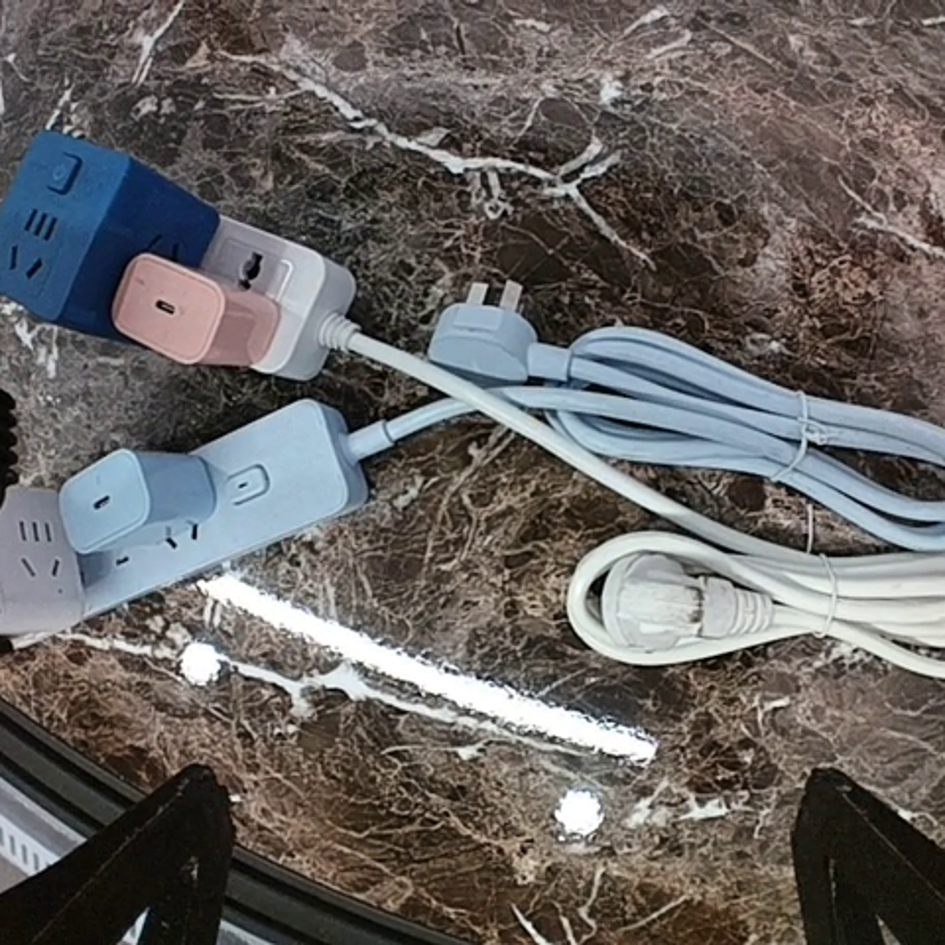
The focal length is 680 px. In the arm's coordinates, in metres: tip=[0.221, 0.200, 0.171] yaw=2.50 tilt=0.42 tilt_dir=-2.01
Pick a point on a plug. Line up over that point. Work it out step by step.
Plug: pixel (83, 207)
Spot straight below the gripper: (556, 595)
Gap right in the image: about -0.143 m
Gap up in the image: about 0.135 m
Image right, in the arm's axes = (cos(yaw), sin(yaw)) = (cos(2.50), sin(2.50)) = (-0.801, 0.598)
Image up, in the arm's axes = (-sin(yaw), cos(yaw)) = (-0.598, -0.801)
Move = gap right * image right + gap up * image up = -0.143 * (-0.801, 0.598) + 0.135 * (-0.598, -0.801) = (0.034, -0.194) m
Goal = tip + move = (0.221, 0.200) + (0.034, -0.194) = (0.255, 0.006) m
Distance to move = sqrt(0.034^2 + (-0.194)^2) = 0.197 m
Lined up to begin with (within 0.02 m)? 0.197 >= 0.02, so no
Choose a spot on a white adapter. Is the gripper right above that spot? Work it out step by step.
White adapter: pixel (310, 286)
Spot straight below the gripper: (556, 595)
Gap right in the image: about -0.085 m
Gap up in the image: about 0.115 m
Image right, in the arm's axes = (cos(yaw), sin(yaw)) = (cos(2.50), sin(2.50)) = (-0.801, 0.598)
Image up, in the arm's axes = (-sin(yaw), cos(yaw)) = (-0.598, -0.801)
Move = gap right * image right + gap up * image up = -0.085 * (-0.801, 0.598) + 0.115 * (-0.598, -0.801) = (-0.001, -0.143) m
Goal = tip + move = (0.221, 0.200) + (-0.001, -0.143) = (0.220, 0.057) m
Distance to move = sqrt((-0.001)^2 + (-0.143)^2) = 0.143 m
Lined up (within 0.02 m)? 0.143 >= 0.02, so no
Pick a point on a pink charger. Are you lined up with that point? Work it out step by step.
Pink charger: pixel (174, 310)
Spot straight below the gripper: (556, 595)
Gap right in the image: about -0.114 m
Gap up in the image: about 0.101 m
Image right, in the arm's axes = (cos(yaw), sin(yaw)) = (cos(2.50), sin(2.50)) = (-0.801, 0.598)
Image up, in the arm's axes = (-sin(yaw), cos(yaw)) = (-0.598, -0.801)
Move = gap right * image right + gap up * image up = -0.114 * (-0.801, 0.598) + 0.101 * (-0.598, -0.801) = (0.031, -0.149) m
Goal = tip + move = (0.221, 0.200) + (0.031, -0.149) = (0.252, 0.051) m
Distance to move = sqrt(0.031^2 + (-0.149)^2) = 0.152 m
Lined up (within 0.02 m)? 0.152 >= 0.02, so no
